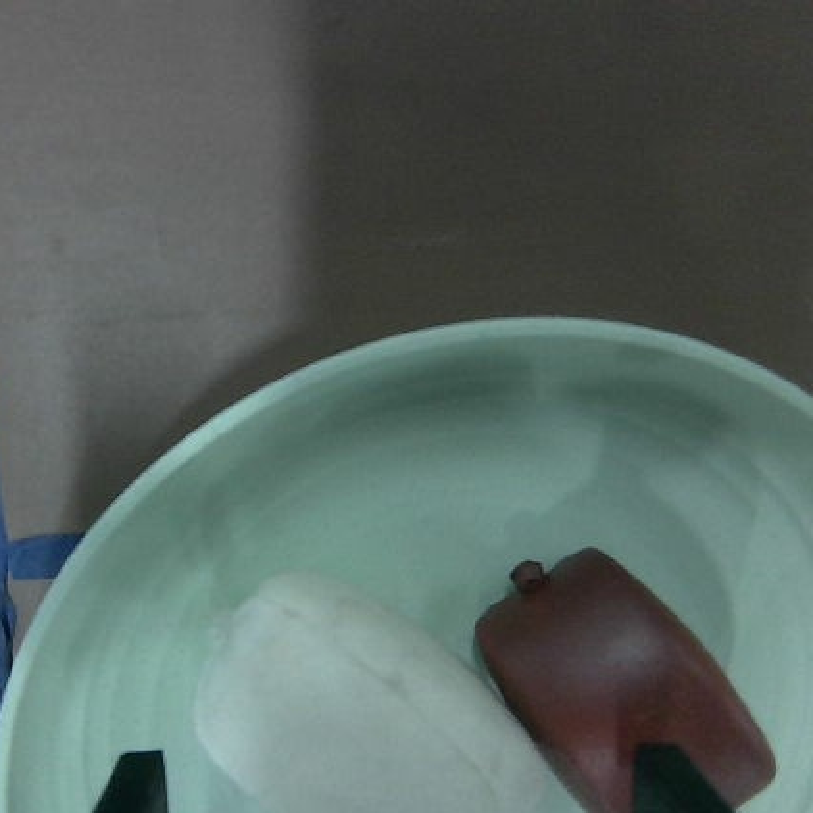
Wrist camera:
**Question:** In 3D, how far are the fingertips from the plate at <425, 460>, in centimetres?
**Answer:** roughly 6.2 cm

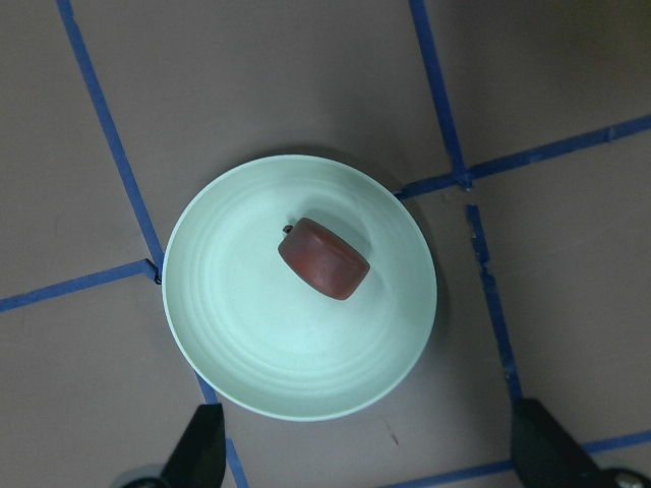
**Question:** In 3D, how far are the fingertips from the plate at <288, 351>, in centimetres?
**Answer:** roughly 22.2 cm

